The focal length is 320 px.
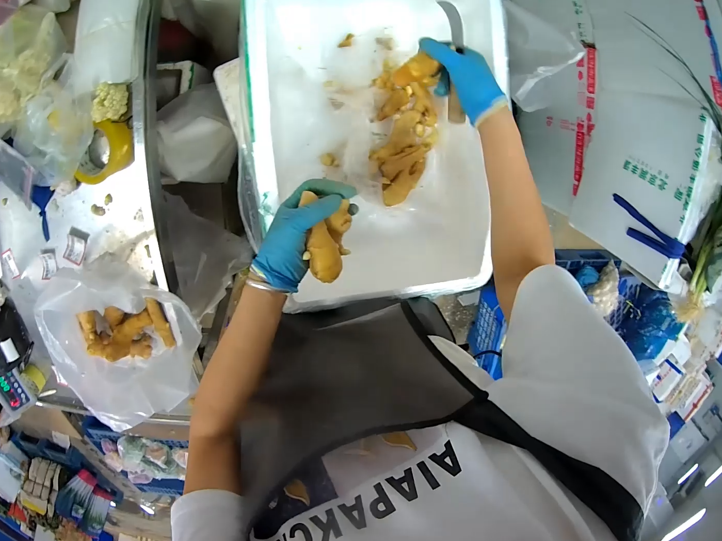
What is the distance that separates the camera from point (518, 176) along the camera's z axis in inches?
13.22

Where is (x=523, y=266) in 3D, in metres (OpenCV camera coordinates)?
(0.203, -0.007, 0.361)

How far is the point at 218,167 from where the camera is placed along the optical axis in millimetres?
666

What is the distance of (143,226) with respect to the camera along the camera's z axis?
0.453 m

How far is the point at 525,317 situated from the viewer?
0.257 m

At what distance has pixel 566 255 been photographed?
5.337 ft

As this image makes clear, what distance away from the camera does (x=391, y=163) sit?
0.561m

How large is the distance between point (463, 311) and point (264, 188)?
159.8 centimetres

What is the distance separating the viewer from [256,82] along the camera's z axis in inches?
12.59

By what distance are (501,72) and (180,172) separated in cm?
61.2

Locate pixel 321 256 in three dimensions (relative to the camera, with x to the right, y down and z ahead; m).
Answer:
(-0.047, -0.017, 0.375)

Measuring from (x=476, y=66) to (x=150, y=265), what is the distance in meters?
0.597

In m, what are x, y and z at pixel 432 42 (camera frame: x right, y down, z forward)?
(0.092, -0.292, 0.322)

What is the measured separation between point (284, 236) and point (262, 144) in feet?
0.407

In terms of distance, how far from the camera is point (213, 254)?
81.3cm

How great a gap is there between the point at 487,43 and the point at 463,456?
0.499m

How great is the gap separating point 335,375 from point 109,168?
1.487 ft

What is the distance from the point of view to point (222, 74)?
1.562ft
